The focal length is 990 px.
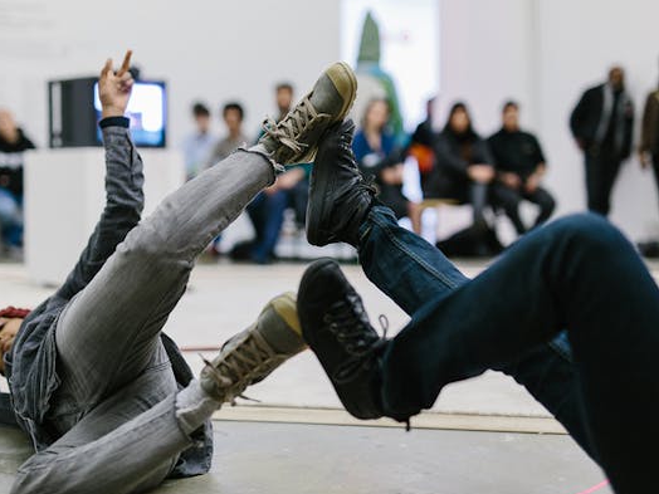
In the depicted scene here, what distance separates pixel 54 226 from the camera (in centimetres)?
584

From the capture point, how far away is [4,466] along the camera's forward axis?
2.09 metres

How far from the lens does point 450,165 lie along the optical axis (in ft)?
25.6

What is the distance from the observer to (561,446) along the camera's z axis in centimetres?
221

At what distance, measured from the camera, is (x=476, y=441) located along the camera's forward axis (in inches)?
89.4

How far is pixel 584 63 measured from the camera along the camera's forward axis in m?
9.93

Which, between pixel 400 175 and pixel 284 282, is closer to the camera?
pixel 284 282

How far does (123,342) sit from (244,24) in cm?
860

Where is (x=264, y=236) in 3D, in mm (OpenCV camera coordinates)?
(-512, -79, 7838)

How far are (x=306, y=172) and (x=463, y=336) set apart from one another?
6.72 meters

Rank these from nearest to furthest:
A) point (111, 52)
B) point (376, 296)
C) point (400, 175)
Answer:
point (376, 296), point (400, 175), point (111, 52)

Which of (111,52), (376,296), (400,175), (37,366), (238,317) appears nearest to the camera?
(37,366)

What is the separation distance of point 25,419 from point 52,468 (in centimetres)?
25

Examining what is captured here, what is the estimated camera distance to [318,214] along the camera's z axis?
201 centimetres

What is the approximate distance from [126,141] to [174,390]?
533mm

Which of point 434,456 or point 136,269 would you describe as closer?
point 136,269

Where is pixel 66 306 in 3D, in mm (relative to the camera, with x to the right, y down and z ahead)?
(-513, 115, 1926)

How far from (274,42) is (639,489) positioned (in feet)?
30.1

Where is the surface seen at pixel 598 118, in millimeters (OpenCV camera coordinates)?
(2437, -1165, 9072)

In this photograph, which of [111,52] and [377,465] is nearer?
[377,465]

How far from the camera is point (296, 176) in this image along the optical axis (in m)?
7.86

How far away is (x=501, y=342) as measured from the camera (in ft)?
4.48

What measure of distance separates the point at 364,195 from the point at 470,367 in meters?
0.66
